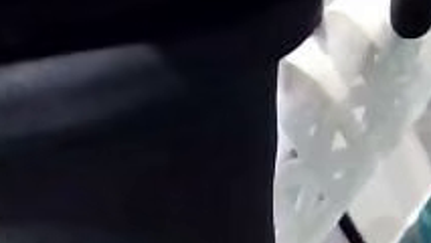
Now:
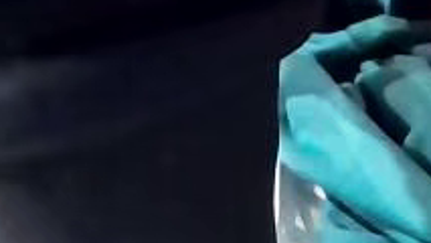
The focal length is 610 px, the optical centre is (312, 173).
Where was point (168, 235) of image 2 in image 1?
on the gripper
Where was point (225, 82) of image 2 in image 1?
on the gripper
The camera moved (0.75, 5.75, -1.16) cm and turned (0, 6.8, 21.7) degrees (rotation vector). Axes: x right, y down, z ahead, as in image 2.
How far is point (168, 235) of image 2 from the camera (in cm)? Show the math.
In image 1: it moves with the camera, so can't triangulate
Depth: about 5.9 cm
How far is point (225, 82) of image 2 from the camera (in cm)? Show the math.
In image 1: it moves with the camera, so can't triangulate
Depth: about 5.5 cm
